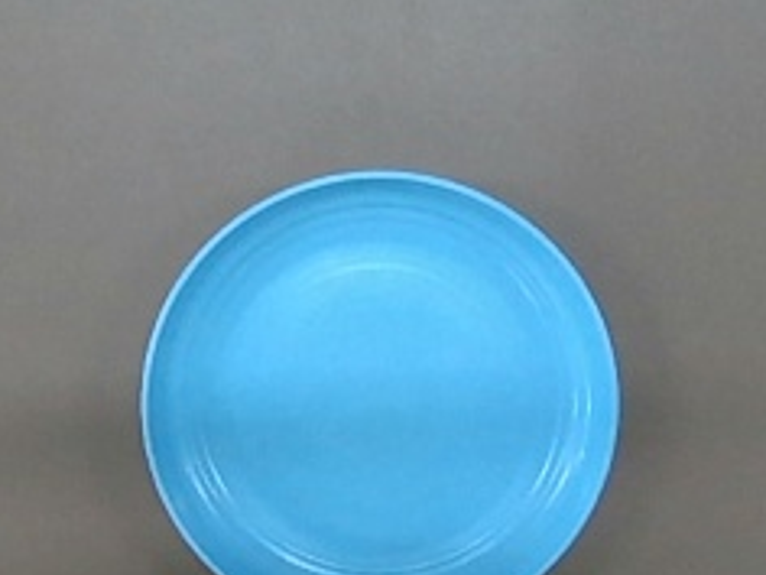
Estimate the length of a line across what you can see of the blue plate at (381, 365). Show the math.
Real span ≈ 19.6 cm
Edge pixels: (144, 404), (618, 404)
Span in pixels = 618 − 144 = 474 px
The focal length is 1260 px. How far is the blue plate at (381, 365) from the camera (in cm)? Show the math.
Depth = focal length × real span / span in pixels = 1260 × 19.6 / 474 = 52.1 cm
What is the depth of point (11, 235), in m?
0.539
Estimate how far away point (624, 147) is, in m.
0.528
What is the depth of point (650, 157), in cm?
52.9
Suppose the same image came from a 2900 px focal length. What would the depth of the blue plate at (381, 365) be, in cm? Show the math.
Depth = focal length × real span / span in pixels = 2900 × 19.6 / 474 = 119.9 cm
